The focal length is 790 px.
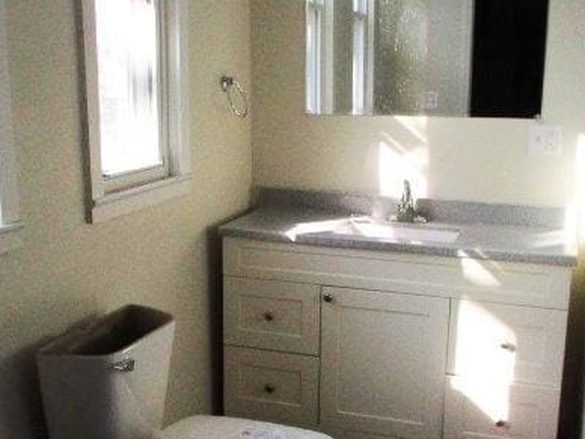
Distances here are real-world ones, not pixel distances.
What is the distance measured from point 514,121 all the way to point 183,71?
1.23 m

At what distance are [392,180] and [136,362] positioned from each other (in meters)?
1.49

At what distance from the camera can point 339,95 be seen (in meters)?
3.14

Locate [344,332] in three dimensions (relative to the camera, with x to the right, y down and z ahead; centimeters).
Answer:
(19, 41, 283)

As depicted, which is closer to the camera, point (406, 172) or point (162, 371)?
point (162, 371)

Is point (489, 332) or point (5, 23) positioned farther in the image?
point (489, 332)

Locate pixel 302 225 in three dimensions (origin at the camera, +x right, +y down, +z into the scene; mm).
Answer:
(36, 23, 2968)

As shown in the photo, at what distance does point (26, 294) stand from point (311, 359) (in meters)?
1.26

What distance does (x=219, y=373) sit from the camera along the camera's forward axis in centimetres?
311

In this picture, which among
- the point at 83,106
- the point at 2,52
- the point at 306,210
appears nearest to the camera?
the point at 2,52

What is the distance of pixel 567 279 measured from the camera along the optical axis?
2546mm

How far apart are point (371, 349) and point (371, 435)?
33 centimetres

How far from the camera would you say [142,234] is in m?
2.46

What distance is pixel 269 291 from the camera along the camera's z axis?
289 cm

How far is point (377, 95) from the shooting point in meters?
3.08

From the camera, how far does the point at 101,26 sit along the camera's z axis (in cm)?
230

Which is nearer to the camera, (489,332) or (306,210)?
(489,332)

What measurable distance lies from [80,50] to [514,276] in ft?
4.98

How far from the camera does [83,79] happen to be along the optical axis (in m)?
2.09

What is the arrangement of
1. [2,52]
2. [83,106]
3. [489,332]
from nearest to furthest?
[2,52] → [83,106] → [489,332]

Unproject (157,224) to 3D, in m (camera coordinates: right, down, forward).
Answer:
(-0.44, 0.02, 2.56)

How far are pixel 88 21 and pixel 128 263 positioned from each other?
0.72 metres

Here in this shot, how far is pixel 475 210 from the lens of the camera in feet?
9.97
